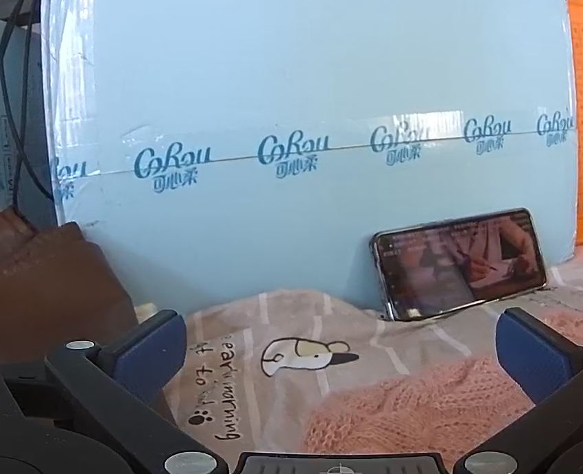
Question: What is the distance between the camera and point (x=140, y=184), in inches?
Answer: 13.3

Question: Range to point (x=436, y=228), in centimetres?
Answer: 40.2

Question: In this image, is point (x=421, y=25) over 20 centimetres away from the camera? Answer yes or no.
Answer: yes

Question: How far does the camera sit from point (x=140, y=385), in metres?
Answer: 0.106

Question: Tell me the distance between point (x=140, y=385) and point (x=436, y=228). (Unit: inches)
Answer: 13.1

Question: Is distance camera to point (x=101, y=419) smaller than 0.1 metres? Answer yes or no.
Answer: yes

